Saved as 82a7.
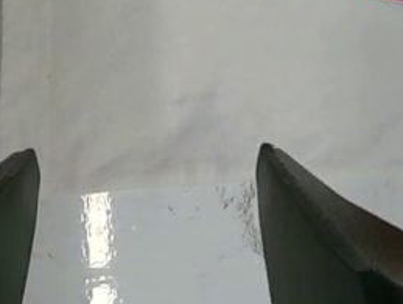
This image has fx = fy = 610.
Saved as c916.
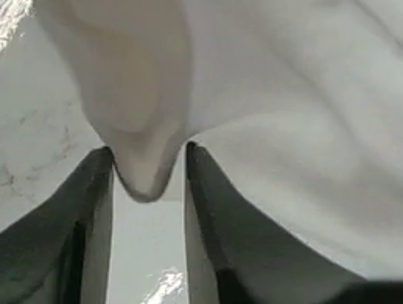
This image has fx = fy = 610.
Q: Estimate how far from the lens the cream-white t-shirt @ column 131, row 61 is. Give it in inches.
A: About 8.3 inches.
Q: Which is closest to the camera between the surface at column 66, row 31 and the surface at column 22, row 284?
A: The surface at column 22, row 284.
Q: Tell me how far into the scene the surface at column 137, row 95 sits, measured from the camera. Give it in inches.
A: About 8.6 inches.
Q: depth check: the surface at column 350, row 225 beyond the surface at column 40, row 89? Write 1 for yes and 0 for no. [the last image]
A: 1
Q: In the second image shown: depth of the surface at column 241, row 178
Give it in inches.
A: About 10.8 inches.
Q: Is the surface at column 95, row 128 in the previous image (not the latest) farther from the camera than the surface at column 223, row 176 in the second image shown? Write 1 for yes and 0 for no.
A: 1
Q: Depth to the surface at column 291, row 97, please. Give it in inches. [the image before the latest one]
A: About 14.8 inches.
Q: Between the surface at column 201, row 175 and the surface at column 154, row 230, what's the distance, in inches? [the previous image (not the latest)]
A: About 1.6 inches.
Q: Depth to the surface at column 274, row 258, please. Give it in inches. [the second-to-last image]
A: About 5.2 inches.
